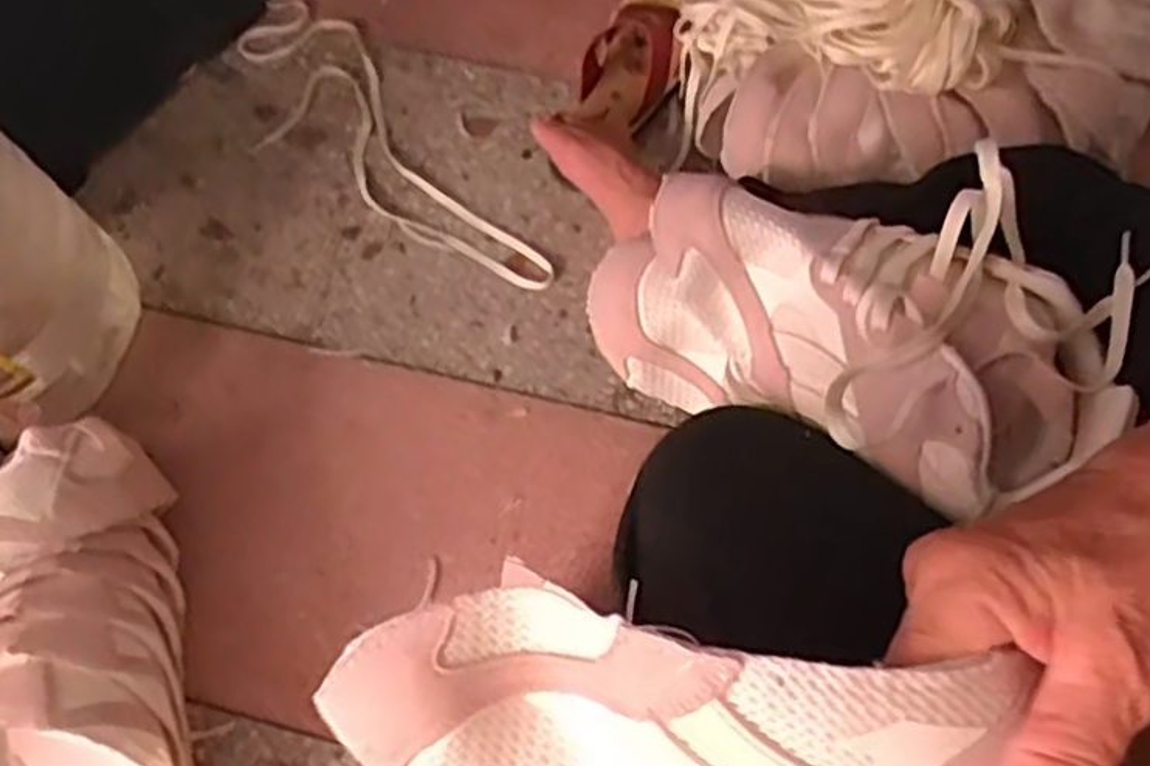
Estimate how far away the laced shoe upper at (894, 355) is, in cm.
48.9
